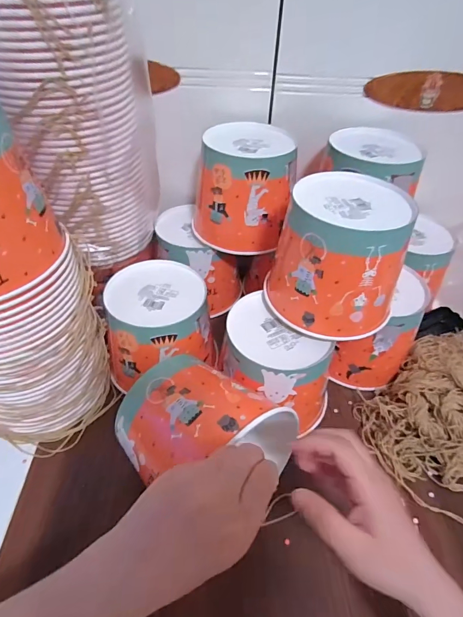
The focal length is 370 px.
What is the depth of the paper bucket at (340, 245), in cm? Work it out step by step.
Edges: (364, 174), (317, 337)
Real size ≈ 20.0 cm
Size in pixels = √((364 − 317)² + (337 − 174)²) = 170 px
Distance = focal length × real size ÷ size in pixels = 370 × 20.0 ÷ 170 = 43.5 cm
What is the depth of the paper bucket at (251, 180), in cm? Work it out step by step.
Edges: (244, 121), (244, 255)
Real size ≈ 19.9 cm
Size in pixels = 255 − 121 = 134 px
Distance = focal length × real size ÷ size in pixels = 370 × 19.9 ÷ 134 = 54.9 cm
